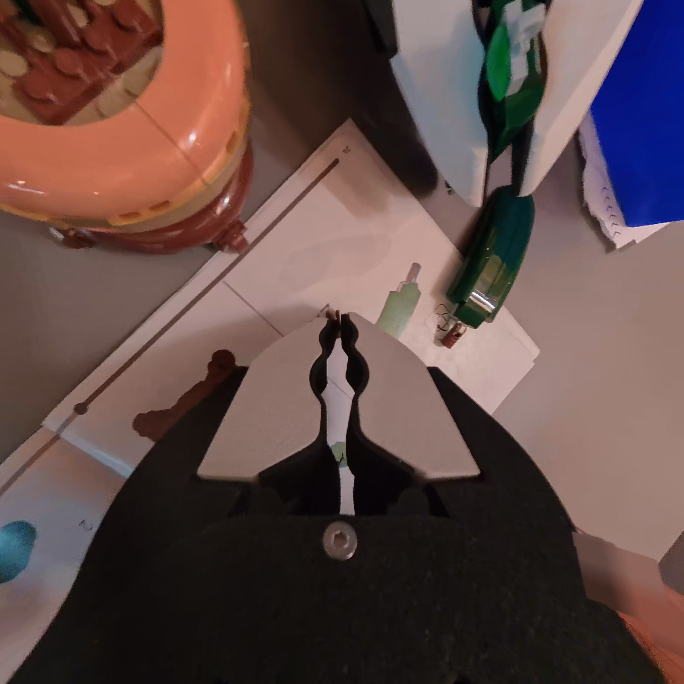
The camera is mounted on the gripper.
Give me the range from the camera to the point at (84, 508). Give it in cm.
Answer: 13.0
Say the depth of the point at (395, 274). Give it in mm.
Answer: 157
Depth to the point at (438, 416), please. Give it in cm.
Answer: 7.7
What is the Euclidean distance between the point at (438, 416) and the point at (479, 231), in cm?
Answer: 12.8
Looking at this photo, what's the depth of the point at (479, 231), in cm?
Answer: 16.1
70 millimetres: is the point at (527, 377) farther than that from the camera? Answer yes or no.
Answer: Yes
